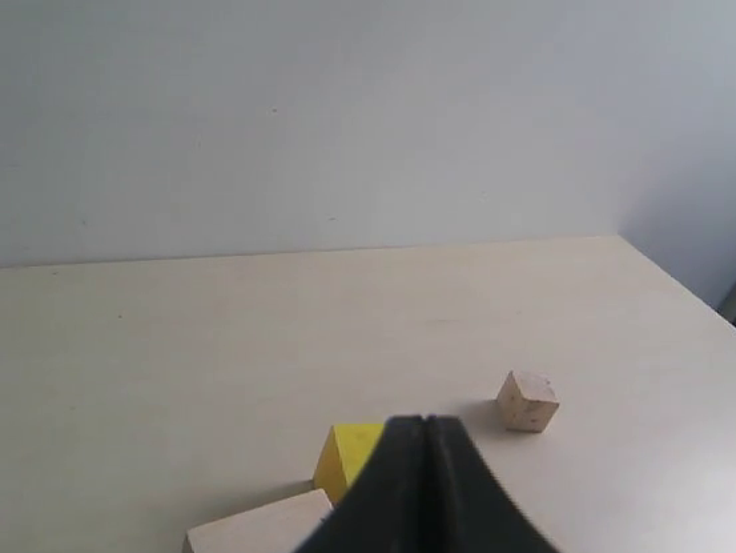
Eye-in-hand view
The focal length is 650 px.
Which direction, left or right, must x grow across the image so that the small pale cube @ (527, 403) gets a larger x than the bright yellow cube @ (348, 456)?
right
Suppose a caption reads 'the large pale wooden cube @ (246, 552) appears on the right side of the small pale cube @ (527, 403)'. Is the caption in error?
yes
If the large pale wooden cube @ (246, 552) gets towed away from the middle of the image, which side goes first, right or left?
left
